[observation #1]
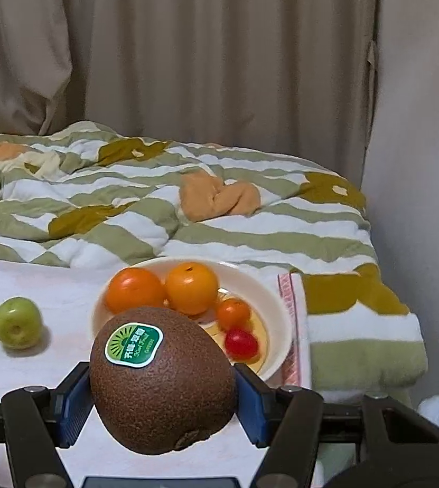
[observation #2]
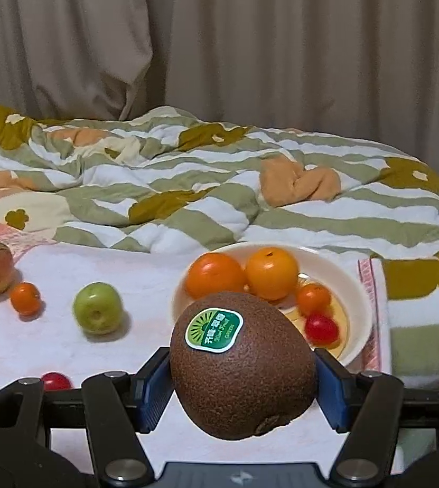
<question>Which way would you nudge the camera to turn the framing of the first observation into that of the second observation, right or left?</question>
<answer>left</answer>
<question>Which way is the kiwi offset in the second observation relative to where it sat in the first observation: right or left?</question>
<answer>right</answer>
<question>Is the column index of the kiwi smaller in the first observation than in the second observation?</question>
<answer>yes</answer>
